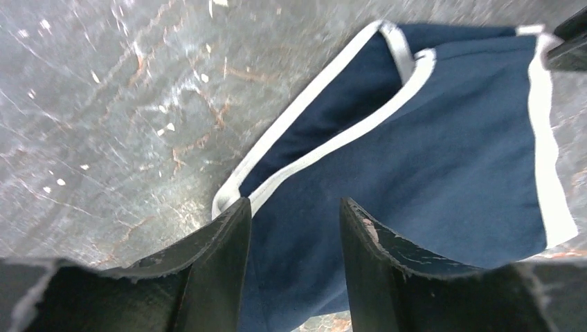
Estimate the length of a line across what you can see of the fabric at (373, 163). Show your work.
Real size ~ 21.8 cm
Edges: (212, 213), (549, 109)
Apparent size = sqrt((549 - 212)**2 + (213 - 109)**2) = 353 px
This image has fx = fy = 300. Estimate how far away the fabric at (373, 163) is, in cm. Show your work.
Depth = focal length * real size / apparent size = 300 * 21.8 / 353 = 18.5 cm
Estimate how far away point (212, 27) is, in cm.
15.7
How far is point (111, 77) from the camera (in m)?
0.151
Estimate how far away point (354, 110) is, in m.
0.168
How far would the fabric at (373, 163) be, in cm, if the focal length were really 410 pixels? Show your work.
Depth = focal length * real size / apparent size = 410 * 21.8 / 353 = 25.3 cm
